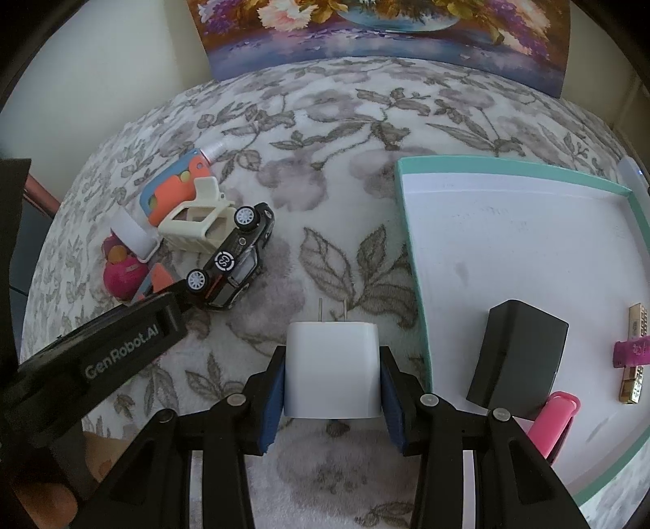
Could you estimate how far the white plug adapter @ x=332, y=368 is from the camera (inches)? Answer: 3.8 in
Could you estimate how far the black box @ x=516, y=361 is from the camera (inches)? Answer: 3.2 in
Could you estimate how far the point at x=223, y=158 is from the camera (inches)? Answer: 7.8 in
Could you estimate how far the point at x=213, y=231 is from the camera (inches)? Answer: 5.5 in
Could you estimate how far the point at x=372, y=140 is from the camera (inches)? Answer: 6.8 in
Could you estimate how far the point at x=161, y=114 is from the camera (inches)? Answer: 11.7 in
